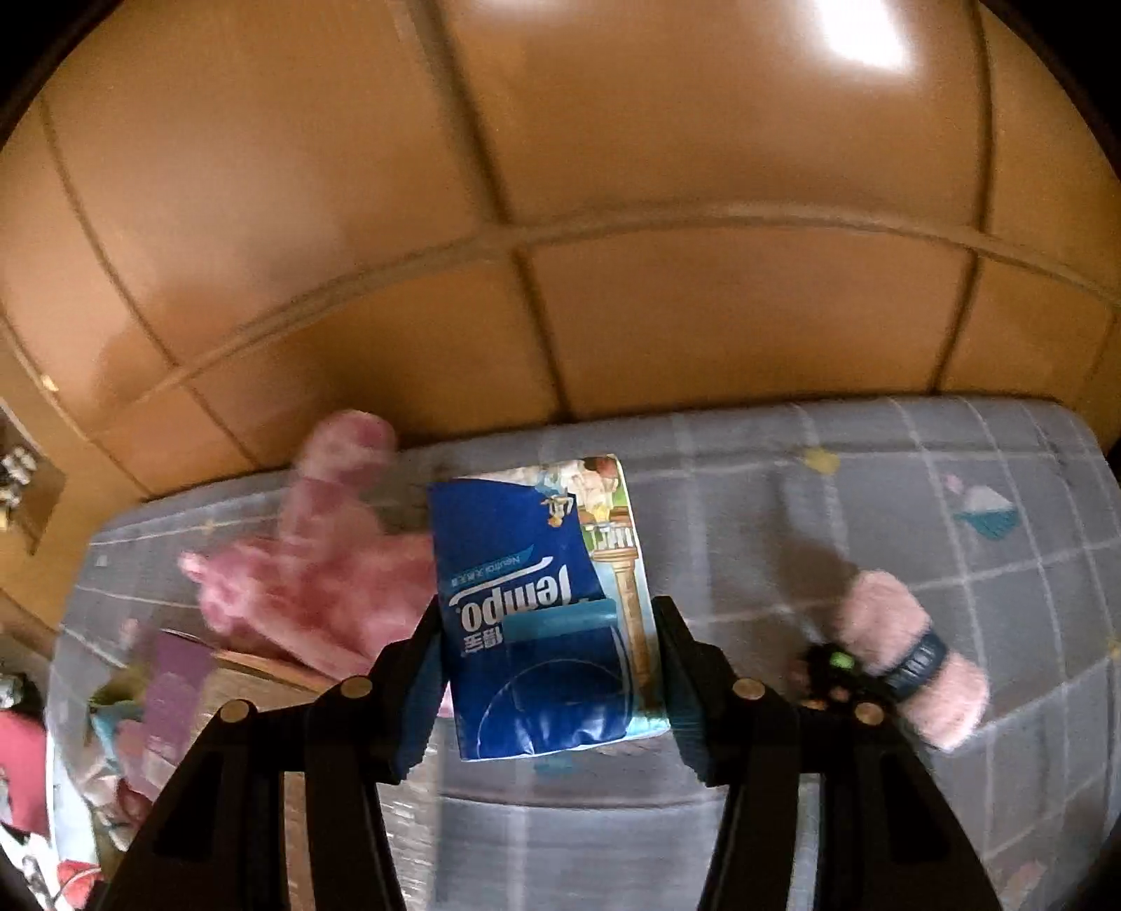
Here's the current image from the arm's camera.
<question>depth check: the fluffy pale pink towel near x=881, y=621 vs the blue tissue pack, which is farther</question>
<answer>fluffy pale pink towel</answer>
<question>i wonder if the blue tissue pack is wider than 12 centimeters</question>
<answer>nope</answer>
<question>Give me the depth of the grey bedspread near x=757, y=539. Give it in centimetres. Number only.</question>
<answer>25.6</answer>
